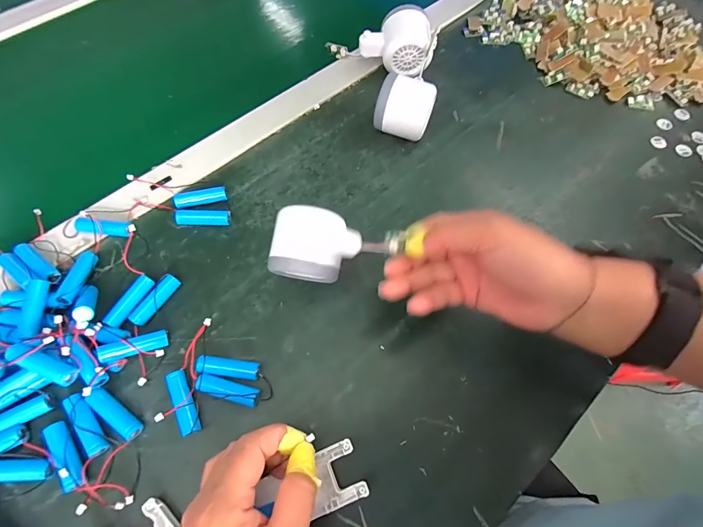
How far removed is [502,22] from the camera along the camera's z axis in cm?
49.6

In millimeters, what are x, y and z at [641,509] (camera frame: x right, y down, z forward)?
(177, 151, 225)

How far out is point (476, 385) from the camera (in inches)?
12.47

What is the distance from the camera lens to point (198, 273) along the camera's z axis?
13.80 inches

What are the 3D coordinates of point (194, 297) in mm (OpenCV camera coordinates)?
(-145, 31, 341)

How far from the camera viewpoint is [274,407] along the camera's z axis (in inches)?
11.98

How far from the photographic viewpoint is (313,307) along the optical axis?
34.1cm

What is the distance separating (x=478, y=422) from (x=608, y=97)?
16.60 inches

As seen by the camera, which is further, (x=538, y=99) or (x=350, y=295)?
(x=538, y=99)

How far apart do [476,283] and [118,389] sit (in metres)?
0.300

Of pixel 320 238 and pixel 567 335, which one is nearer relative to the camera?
pixel 567 335

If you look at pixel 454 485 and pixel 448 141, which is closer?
pixel 454 485

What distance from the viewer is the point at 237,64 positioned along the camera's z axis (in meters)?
0.860

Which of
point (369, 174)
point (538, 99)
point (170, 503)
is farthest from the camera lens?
point (538, 99)

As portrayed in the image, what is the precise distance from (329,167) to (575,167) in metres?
0.274

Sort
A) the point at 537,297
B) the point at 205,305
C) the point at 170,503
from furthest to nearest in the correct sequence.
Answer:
the point at 205,305 > the point at 170,503 > the point at 537,297

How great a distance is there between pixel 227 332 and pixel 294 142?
220 mm

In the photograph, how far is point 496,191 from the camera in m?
0.396

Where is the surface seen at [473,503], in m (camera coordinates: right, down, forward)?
(0.092, 0.182, 0.279)

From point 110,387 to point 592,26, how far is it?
26.31 inches

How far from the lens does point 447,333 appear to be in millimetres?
334

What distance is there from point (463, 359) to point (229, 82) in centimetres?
84.0

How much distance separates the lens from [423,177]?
1.312 ft
